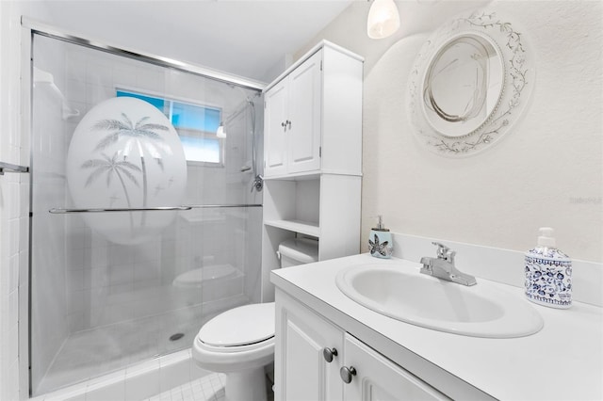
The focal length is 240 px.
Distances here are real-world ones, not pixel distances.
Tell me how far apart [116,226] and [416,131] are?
1.84m

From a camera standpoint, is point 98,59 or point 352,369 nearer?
point 352,369

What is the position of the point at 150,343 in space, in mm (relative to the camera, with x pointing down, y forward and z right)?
(947, 1611, -1003)

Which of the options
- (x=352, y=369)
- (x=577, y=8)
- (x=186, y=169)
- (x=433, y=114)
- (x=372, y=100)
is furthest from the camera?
(x=186, y=169)

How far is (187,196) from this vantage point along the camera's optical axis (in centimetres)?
181

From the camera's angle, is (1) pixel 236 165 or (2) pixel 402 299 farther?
(1) pixel 236 165

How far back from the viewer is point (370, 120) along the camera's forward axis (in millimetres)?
1324

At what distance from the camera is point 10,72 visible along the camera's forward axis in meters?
1.08

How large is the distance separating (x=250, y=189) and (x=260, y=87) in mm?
829

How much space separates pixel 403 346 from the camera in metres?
0.49

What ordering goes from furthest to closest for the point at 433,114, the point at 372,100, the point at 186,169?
1. the point at 186,169
2. the point at 372,100
3. the point at 433,114

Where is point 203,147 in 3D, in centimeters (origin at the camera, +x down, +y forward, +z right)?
(-41, 187, -76)

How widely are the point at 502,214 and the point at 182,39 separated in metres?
2.26

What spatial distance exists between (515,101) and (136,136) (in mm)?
1880

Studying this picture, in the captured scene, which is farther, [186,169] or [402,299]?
[186,169]

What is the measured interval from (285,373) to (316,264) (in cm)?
40

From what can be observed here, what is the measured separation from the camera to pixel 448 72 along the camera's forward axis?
38.9 inches

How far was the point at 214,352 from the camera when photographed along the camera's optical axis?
1.10 meters

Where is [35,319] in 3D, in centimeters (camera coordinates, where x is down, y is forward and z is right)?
(63, 128, -141)

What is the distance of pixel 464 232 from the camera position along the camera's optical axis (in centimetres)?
95

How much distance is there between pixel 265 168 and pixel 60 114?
123 cm

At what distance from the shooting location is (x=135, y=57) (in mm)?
1544

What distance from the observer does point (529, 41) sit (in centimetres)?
79
